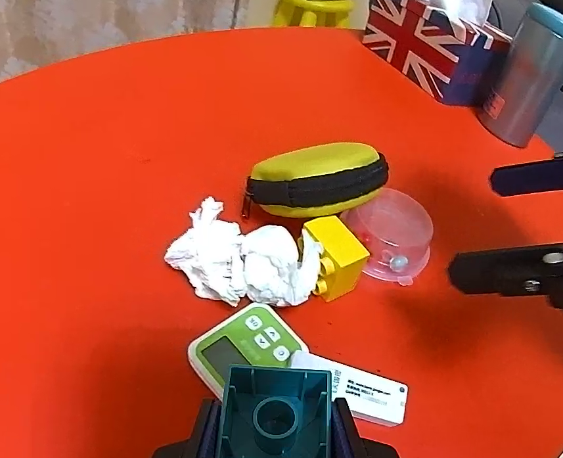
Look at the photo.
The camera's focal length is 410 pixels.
**From the camera's point of view, is the point at (x=87, y=423) or the point at (x=121, y=244) farther away?**
point at (x=121, y=244)

**If you stretched a string from the point at (x=263, y=204) straight to the point at (x=441, y=365), how long would it be in m? Just the number.**
0.13

**What is the depth value of the point at (x=475, y=106) in m? Just the number.**
0.43

**What's the camera's distance to the point at (x=263, y=204) in m? Just the number.**
0.21

**I need to know which of the point at (x=306, y=2) and the point at (x=450, y=336) is farther from the camera.**
point at (x=306, y=2)

**How far is it from the point at (x=475, y=106) over to the point at (x=121, y=244) in m? Just the number.**
0.41

**Guess how far the point at (x=441, y=365) is from the lens. Use m. Just the number.**
0.19

